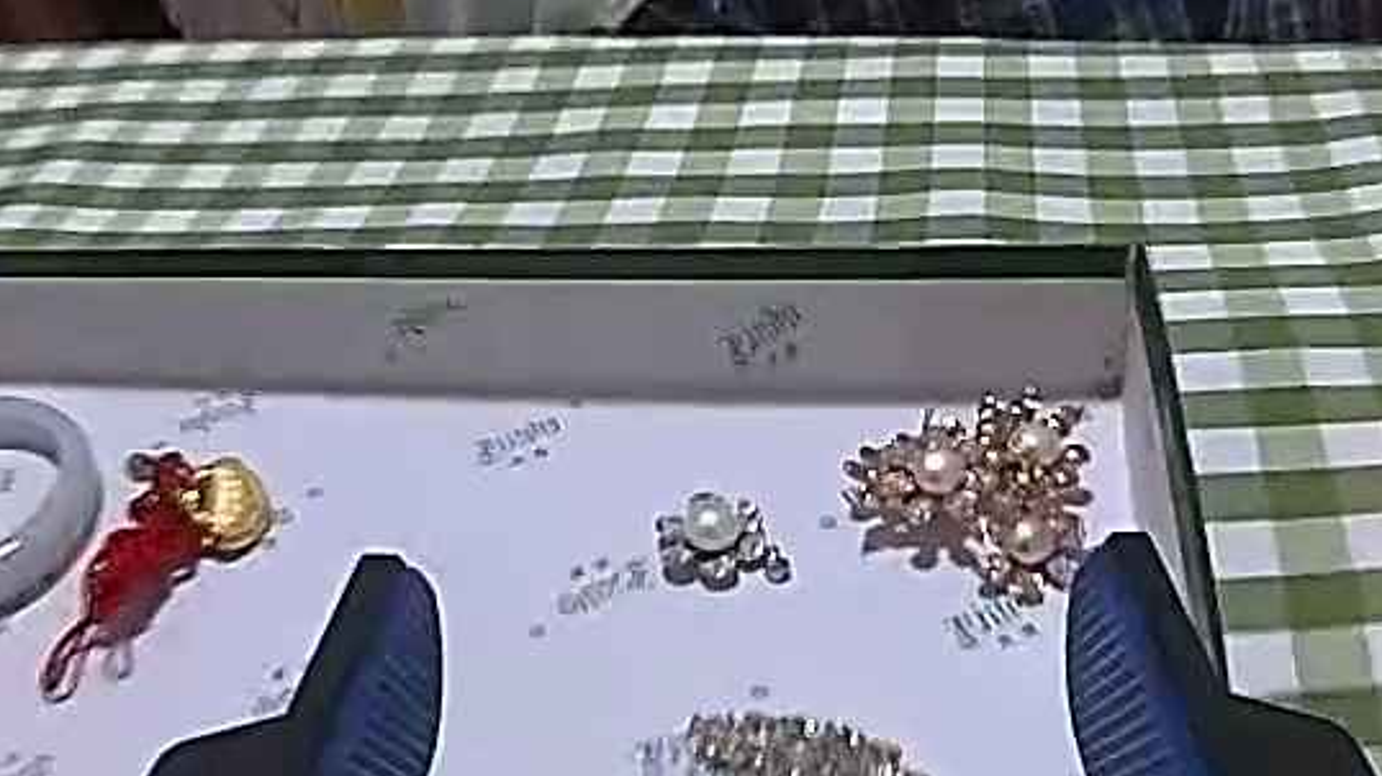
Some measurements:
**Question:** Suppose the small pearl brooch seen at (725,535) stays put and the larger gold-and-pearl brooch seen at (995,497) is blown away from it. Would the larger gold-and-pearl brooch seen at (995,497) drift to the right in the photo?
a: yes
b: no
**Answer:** a: yes

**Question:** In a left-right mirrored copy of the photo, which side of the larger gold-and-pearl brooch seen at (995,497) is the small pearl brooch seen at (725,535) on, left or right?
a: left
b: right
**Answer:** b: right

